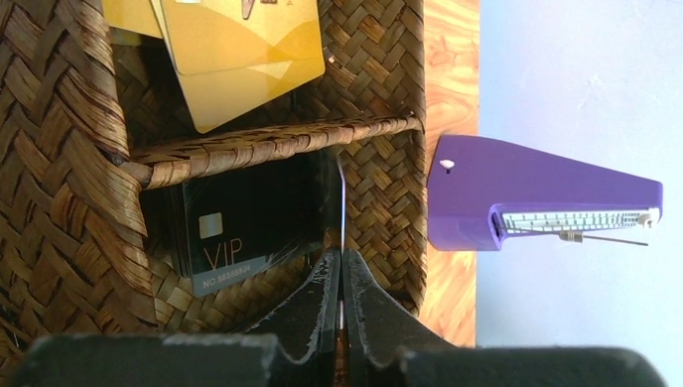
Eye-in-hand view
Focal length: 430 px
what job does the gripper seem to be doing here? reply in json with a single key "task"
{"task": "sorting cards into the compartments of a woven basket"}
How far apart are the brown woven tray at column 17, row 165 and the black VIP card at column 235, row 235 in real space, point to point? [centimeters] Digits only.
8.9
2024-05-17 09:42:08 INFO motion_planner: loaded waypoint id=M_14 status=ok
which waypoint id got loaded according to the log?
the loaded waypoint id was M_14.
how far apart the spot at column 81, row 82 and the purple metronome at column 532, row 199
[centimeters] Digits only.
38.2
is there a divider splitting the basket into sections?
yes, a woven divider separates the sections.
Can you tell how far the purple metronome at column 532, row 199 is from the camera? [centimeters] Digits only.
38.8
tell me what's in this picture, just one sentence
a dark gripper is reaching into a divided woven basket with gold cards in one section and a black vip card in another, with a purple metronome-like object beside it on a wooden surface.
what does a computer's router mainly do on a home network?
passes data between devices and the internet
